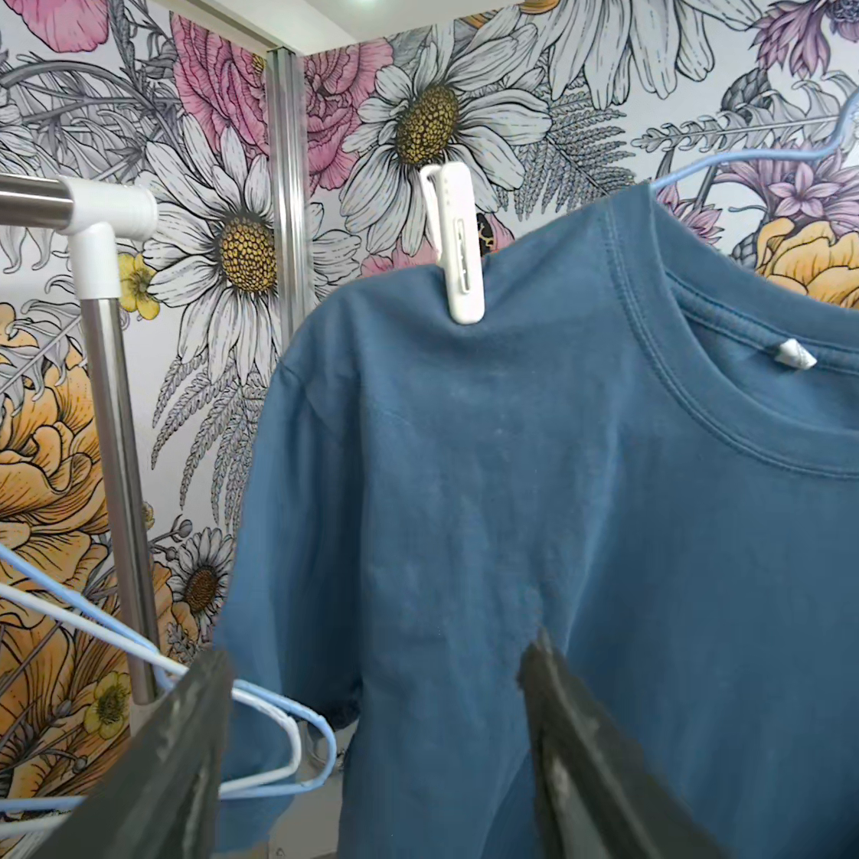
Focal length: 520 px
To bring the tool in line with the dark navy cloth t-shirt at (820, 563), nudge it right.
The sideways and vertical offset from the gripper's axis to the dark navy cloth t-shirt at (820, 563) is 17.7 cm right and 6.6 cm down.
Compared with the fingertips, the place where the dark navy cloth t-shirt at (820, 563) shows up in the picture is higher.
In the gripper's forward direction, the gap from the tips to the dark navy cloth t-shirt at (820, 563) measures 9.3 cm.
